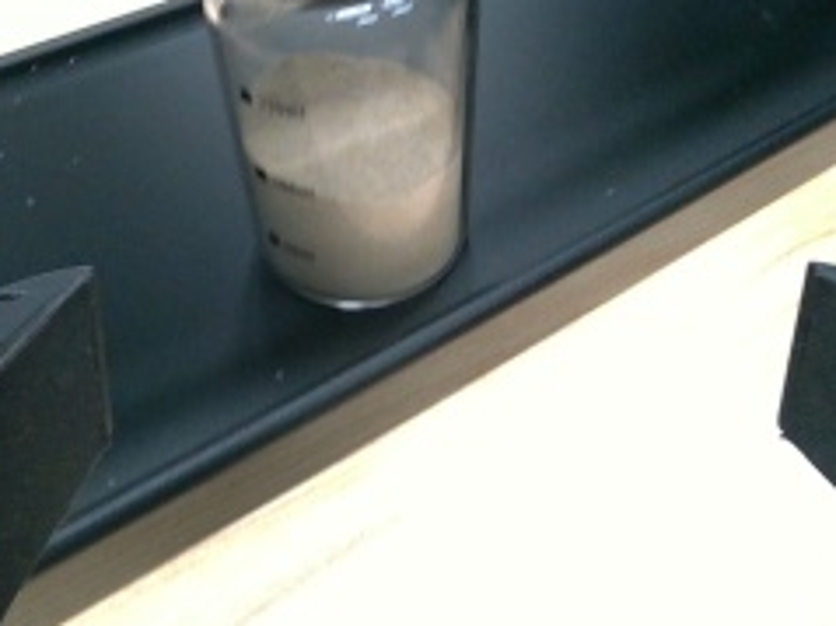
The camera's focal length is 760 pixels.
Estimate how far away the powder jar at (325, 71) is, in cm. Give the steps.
True span: about 5.2 cm
Edges: (222, 71), (466, 71)
Apparent span = 466 - 222 = 244 px
Distance = focal length * true span / apparent span = 760 * 5.2 / 244 = 16.2 cm
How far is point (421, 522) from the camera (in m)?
0.17
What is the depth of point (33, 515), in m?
0.08
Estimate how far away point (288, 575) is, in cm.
16.3
